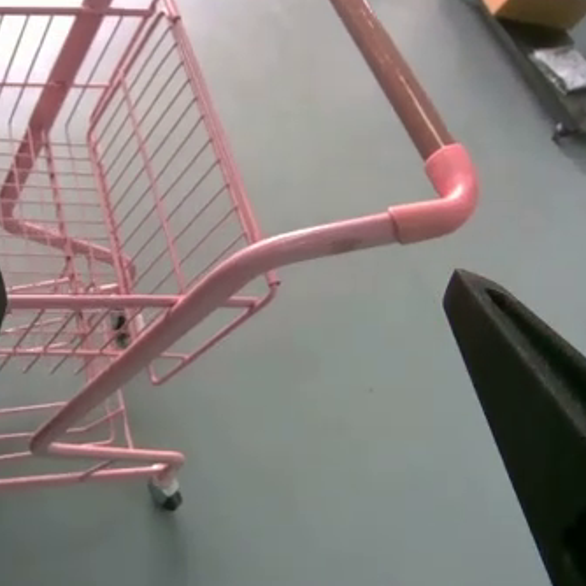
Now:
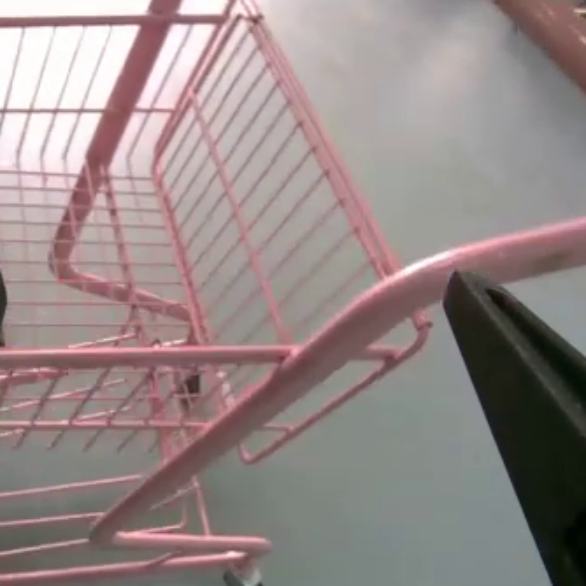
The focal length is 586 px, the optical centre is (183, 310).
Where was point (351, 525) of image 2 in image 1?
[259, 445]
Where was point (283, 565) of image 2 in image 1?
[195, 476]
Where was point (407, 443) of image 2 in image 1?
[312, 377]
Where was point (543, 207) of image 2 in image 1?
hidden
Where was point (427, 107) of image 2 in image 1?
[359, 68]
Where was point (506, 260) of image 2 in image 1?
[315, 244]
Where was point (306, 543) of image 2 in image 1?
[219, 459]
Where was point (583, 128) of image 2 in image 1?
[499, 96]
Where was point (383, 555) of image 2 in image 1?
[283, 469]
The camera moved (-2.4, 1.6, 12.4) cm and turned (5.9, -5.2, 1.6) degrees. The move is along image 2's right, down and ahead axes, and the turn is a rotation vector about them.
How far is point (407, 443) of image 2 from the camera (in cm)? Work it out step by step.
Match in image 1: (312, 377)
Lens distortion: small
Without the rotation = (312, 377) rotated by (-5.9, 5.2, -1.6) degrees = (375, 437)
Shift in x = 375 − 407 = -32 px
Pixels from centre = 375 − 183 = 192 px
Depth = (focal length × move right − pixels from centre × move ahead) / shift = (586 × (-2.4) − 192 × 12.4) / (-32) = (-1406.4 − 2380.8) / (-32) = -3787.2 / (-32) = 118.3 cm
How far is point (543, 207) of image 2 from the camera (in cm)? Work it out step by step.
Match in image 1: hidden, so can't triangulate
Depth by eye ≈ 176.7 cm
